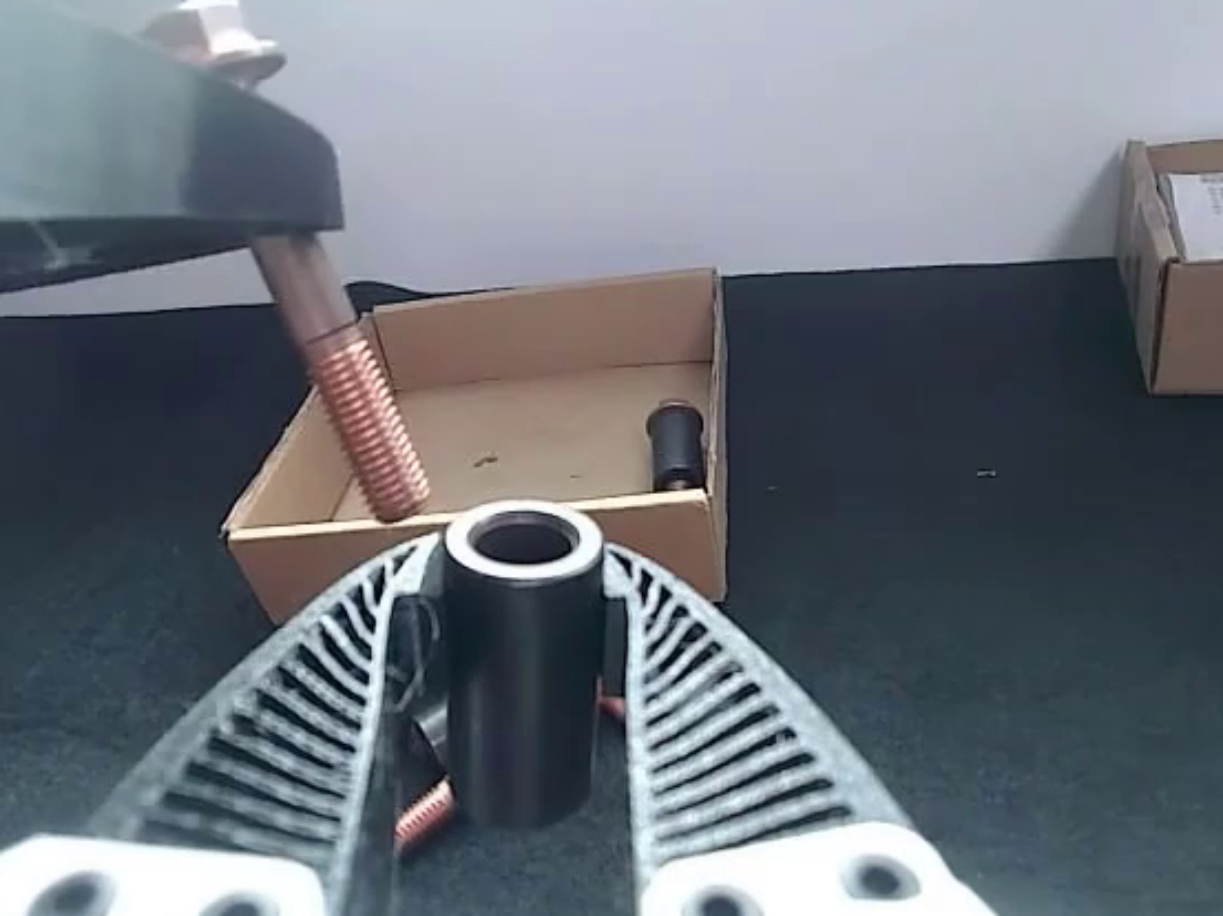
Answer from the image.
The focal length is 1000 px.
(1) So how long's the upright black sleeve at (520, 693)?
a: 0.041 m b: 0.062 m
Solution: a: 0.041 m
(2) width check, the upright black sleeve at (520, 693) vs 0.0082 m: is it wider
a: Yes b: No
Solution: a: Yes
(3) What's the camera depth reading for the upright black sleeve at (520, 693)?
a: 0.067 m b: 0.121 m
Solution: b: 0.121 m
